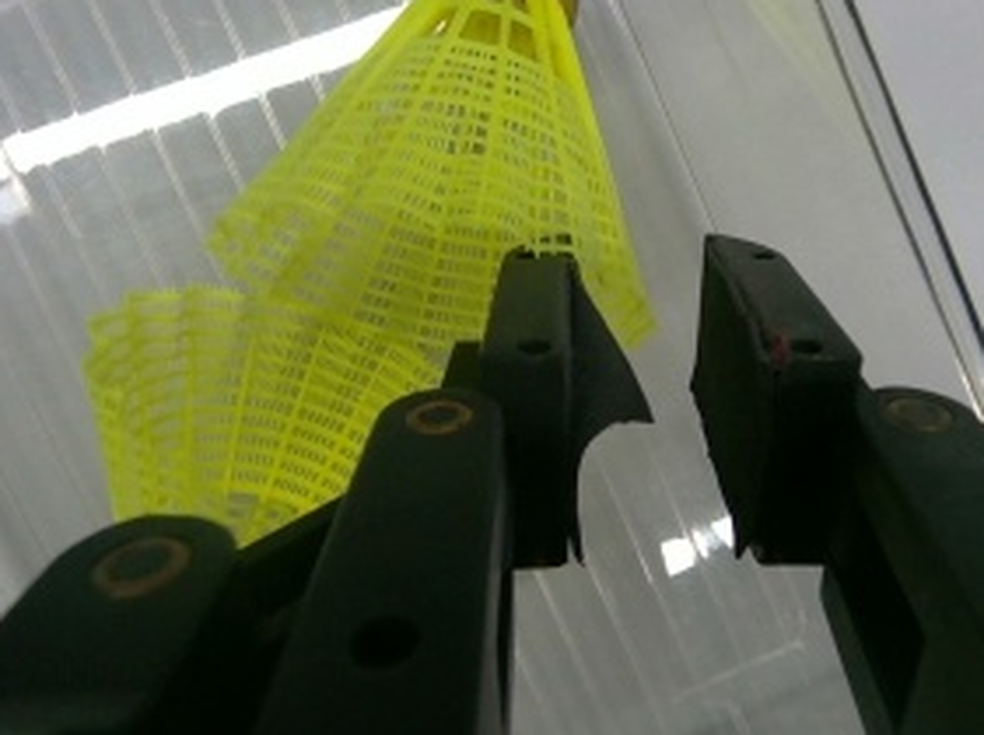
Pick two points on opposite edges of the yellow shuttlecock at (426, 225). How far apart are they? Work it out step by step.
Physical size ~ 5.3 cm
Edges: (411, 4), (436, 356)
Size in the image = sqrt((436 - 411)**2 + (356 - 4)**2) = 353 px
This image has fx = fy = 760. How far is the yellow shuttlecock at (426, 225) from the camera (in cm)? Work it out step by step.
Distance from the camera = focal length * physical size / size in the image = 760 * 5.3 / 353 = 11.4 cm
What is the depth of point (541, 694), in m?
0.156
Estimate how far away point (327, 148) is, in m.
0.112
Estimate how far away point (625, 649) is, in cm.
15.8
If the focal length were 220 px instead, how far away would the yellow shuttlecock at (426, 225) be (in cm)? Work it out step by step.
Distance from the camera = focal length * physical size / size in the image = 220 * 5.3 / 353 = 3.3 cm
